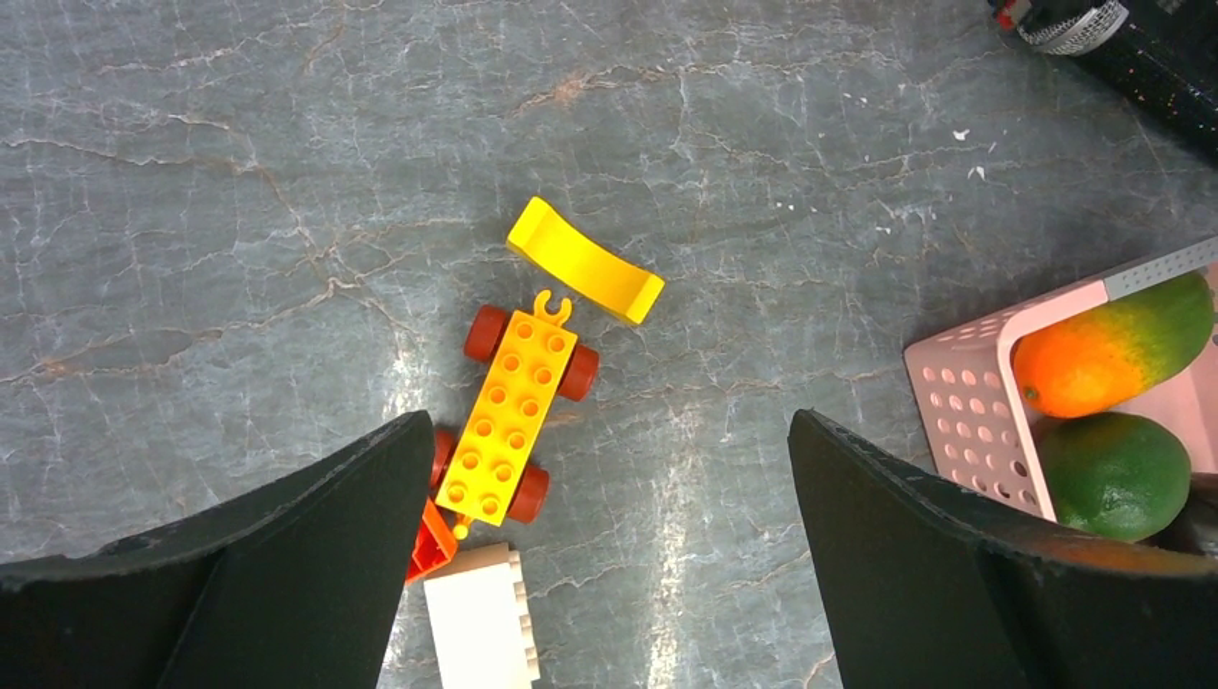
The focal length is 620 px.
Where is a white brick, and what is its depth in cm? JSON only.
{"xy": [480, 625], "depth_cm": 27.8}
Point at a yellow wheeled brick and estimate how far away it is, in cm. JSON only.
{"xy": [519, 404], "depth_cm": 28.5}
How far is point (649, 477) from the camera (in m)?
0.326
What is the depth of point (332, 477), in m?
0.099
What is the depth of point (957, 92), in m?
0.362
